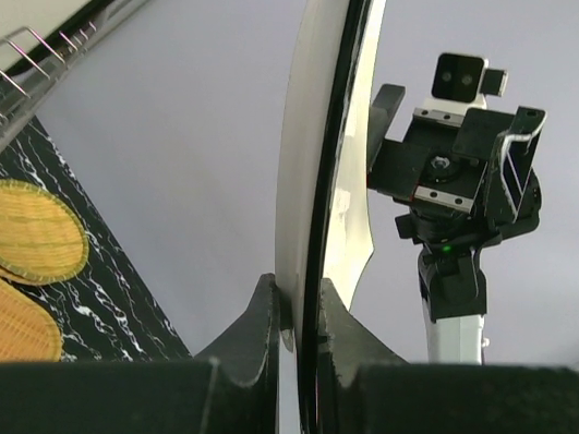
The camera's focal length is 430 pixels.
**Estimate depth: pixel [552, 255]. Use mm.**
718 mm.

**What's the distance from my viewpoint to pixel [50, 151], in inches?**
33.4 in.

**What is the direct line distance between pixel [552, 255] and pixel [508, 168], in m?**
0.537 m.

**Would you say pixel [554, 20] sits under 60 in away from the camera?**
Yes.

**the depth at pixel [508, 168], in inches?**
11.4 in.

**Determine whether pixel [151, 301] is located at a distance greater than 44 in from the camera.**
No.

